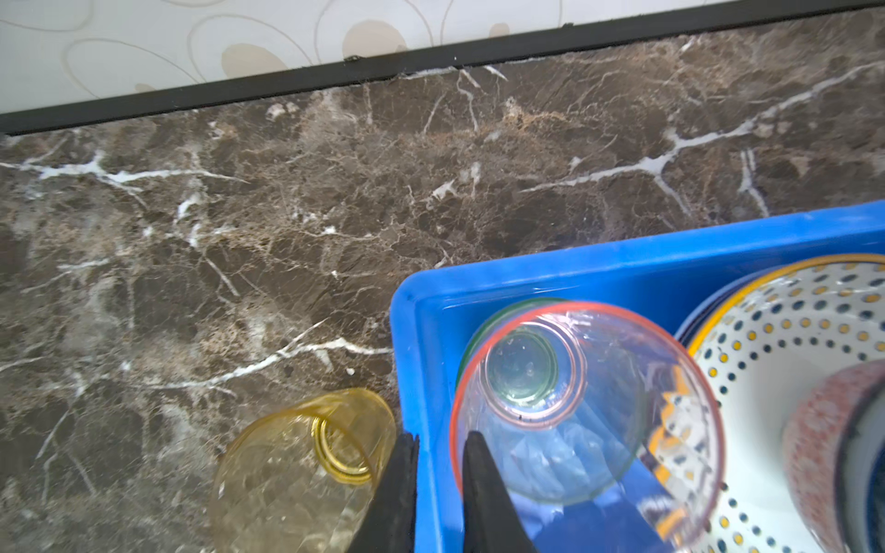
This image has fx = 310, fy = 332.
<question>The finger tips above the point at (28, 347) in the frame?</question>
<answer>No</answer>
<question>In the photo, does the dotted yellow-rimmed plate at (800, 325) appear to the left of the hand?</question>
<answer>No</answer>
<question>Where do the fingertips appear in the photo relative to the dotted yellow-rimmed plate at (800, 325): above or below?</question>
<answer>Below</answer>
